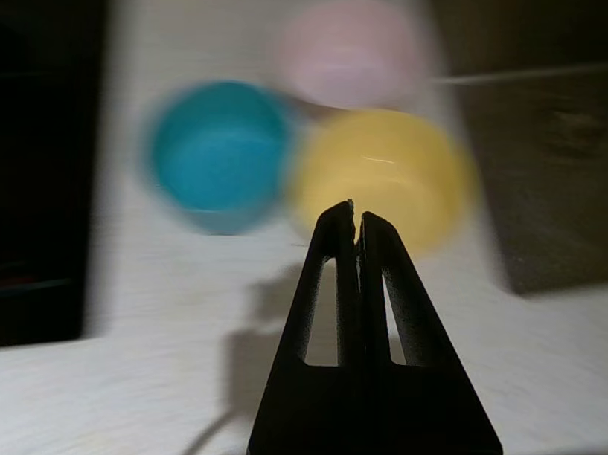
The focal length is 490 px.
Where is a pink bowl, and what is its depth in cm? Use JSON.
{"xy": [350, 60], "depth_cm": 45.7}
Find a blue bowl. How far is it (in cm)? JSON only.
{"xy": [215, 157], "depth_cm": 40.6}
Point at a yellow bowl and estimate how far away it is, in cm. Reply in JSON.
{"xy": [380, 159], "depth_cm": 40.6}
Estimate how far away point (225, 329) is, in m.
0.349
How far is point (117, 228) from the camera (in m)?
0.390
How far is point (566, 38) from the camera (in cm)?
46.5
